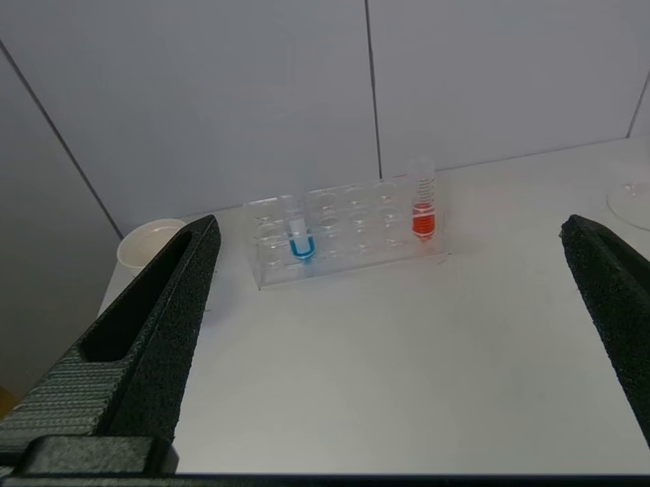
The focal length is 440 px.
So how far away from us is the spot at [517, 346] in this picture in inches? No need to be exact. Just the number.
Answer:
17
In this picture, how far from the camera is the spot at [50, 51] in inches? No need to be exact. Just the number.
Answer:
20
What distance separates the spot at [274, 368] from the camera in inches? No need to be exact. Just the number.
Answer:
18
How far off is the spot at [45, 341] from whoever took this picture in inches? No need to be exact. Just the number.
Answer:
35
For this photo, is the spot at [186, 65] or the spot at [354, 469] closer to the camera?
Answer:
spot at [354, 469]
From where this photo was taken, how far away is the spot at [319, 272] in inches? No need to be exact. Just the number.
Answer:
21
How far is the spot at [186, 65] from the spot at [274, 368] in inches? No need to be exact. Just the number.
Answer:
15
